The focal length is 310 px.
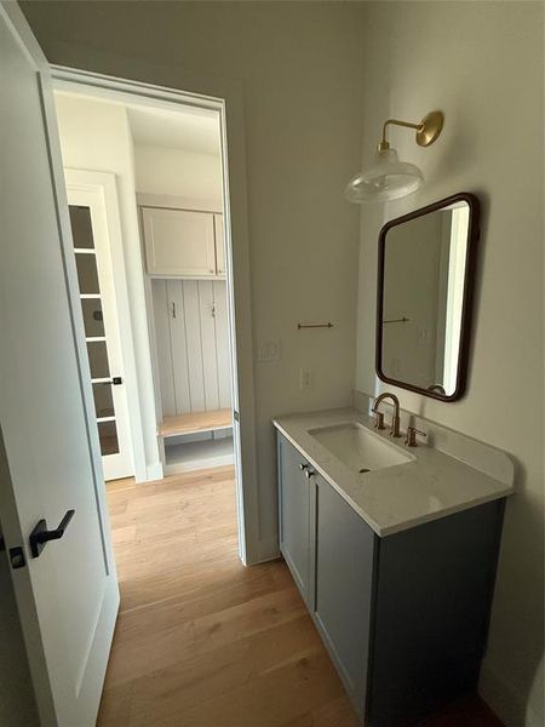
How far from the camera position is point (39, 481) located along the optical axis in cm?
79

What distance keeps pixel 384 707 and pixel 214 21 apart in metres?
2.64

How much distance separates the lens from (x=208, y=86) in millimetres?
1305

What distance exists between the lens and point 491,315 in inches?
41.2

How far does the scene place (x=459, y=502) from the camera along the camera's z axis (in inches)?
36.7

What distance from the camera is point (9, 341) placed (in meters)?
0.70

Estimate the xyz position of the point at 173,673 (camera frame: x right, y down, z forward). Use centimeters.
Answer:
(-40, 127, 126)

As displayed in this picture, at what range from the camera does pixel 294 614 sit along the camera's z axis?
1.49m

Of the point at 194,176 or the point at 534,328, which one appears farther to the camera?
the point at 194,176

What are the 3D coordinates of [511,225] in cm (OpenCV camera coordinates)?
(75, -43, 96)

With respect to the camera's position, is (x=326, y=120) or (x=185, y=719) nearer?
(x=185, y=719)

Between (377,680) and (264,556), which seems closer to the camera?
(377,680)

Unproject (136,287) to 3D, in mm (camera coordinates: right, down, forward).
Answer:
(-1083, -601, 2436)

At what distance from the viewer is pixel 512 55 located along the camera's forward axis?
917mm

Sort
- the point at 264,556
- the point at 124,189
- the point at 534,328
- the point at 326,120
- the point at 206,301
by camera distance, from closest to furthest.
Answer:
the point at 534,328 < the point at 326,120 < the point at 264,556 < the point at 124,189 < the point at 206,301

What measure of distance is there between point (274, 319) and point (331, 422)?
62 cm

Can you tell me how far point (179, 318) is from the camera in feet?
9.61

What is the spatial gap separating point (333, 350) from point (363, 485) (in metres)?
0.87

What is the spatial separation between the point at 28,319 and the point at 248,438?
1093mm

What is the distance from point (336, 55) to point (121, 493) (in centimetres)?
316

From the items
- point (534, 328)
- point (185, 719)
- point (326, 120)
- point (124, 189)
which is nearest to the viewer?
point (534, 328)

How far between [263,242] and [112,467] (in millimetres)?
2318

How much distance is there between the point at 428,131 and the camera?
1196 millimetres
